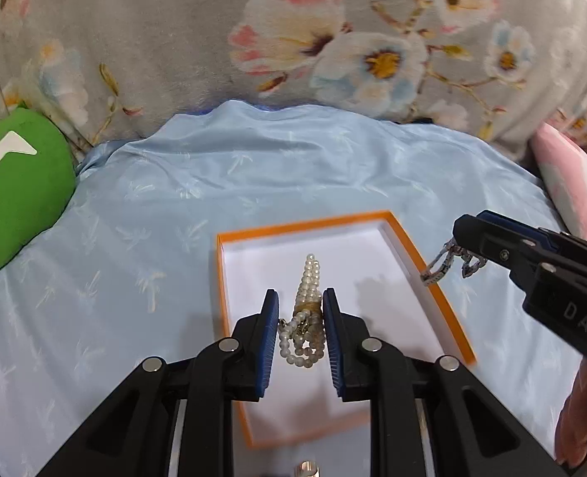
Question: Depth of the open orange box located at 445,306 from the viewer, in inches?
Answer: approx. 8.4 in

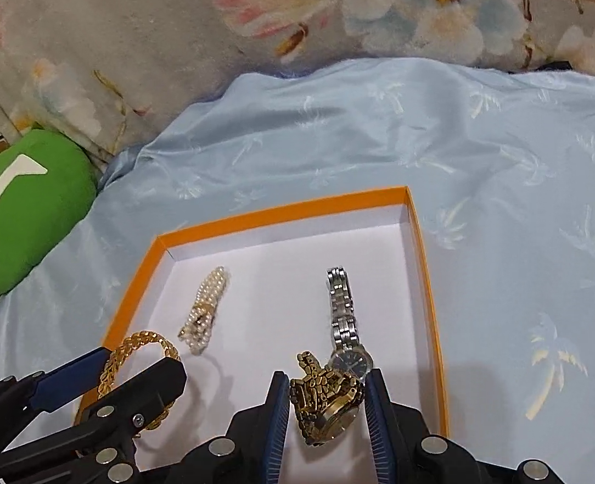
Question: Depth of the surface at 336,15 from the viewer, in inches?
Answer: approx. 13.4 in

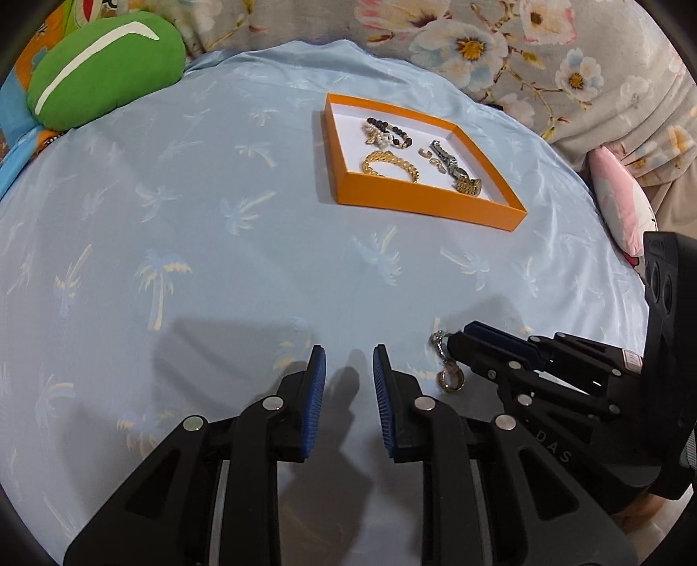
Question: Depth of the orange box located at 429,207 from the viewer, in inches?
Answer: approx. 8.7 in

